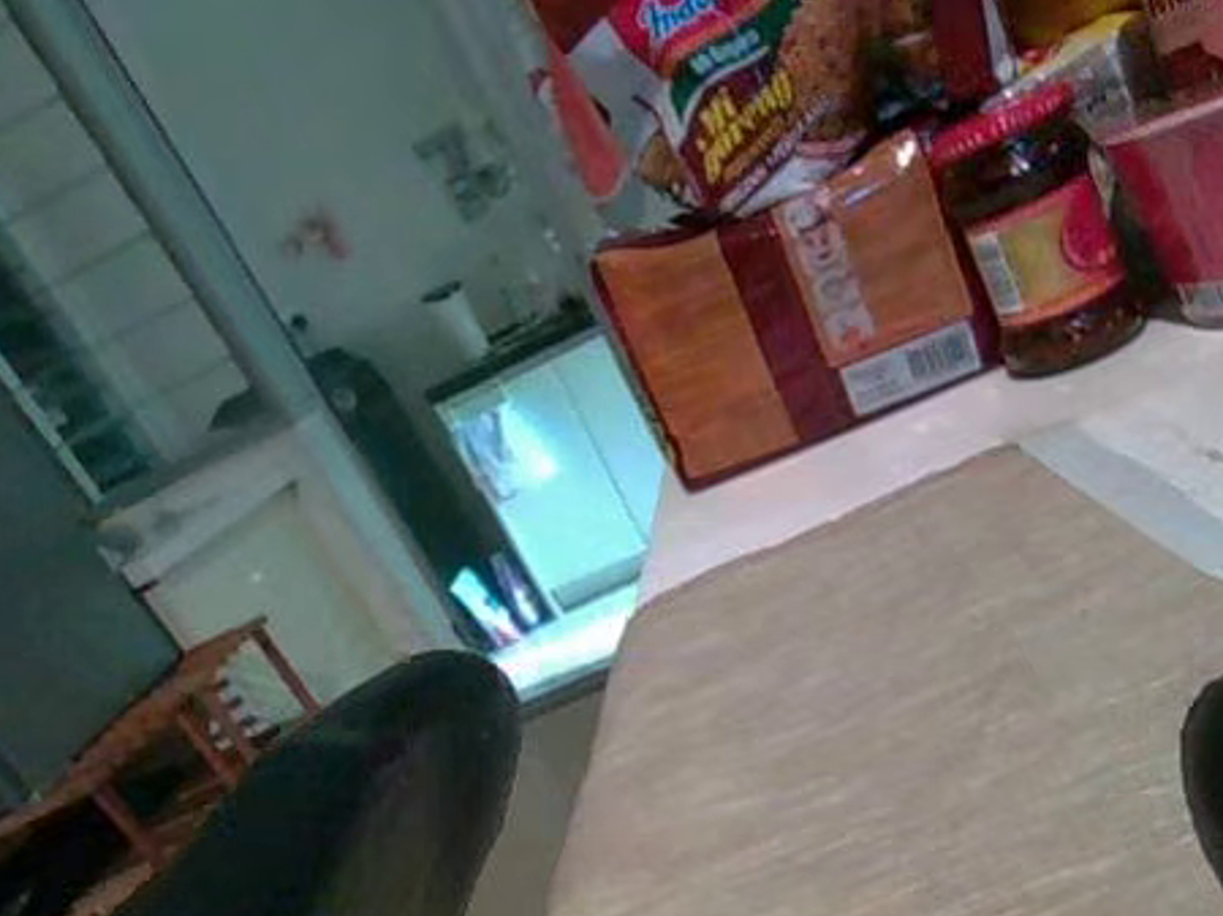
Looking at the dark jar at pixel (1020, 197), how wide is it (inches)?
2.2 inches
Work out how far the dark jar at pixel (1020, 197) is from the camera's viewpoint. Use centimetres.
43.8 centimetres
